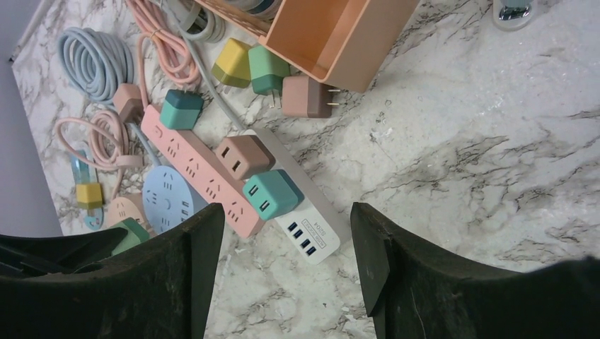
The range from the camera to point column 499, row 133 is 246 mm.
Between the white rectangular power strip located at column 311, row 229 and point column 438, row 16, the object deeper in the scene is the white rectangular power strip located at column 311, row 229.
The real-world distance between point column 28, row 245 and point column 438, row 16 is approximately 447 mm.
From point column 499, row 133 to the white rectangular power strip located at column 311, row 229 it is 186 mm.
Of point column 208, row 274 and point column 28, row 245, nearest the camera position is point column 208, row 274.
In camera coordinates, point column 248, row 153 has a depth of 292 mm.
